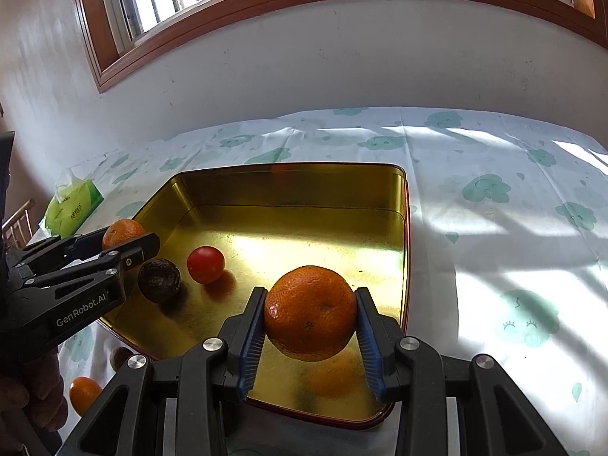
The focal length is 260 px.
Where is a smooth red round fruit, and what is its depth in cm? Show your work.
Pixel: (206, 260)
Opposite edges: (200, 246), (212, 282)
Size in pixels = sqrt((212 - 200)^2 + (282 - 246)^2) = 38 px
Actual size ≈ 2.9 cm
Distance = focal length * actual size / size in pixels = 260 * 2.9 / 38 = 19.8 cm
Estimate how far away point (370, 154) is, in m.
0.302
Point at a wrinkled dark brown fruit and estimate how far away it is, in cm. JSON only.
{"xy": [159, 279], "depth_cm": 18.3}
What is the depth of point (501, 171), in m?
0.238
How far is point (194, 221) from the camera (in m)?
0.270
